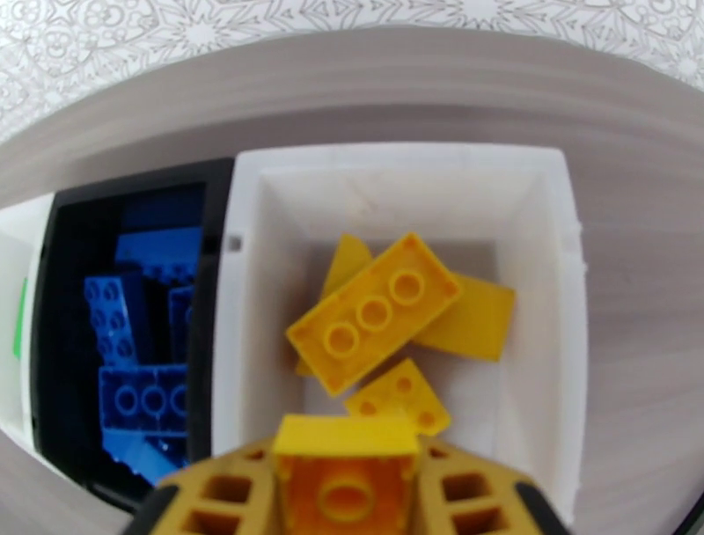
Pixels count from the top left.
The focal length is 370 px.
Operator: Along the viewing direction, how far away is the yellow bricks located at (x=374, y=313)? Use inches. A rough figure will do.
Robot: 6 inches from the camera.
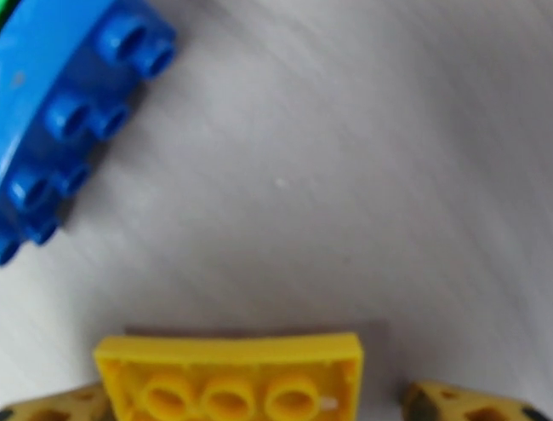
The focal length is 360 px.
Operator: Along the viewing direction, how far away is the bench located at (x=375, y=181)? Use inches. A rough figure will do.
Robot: 3 inches from the camera.
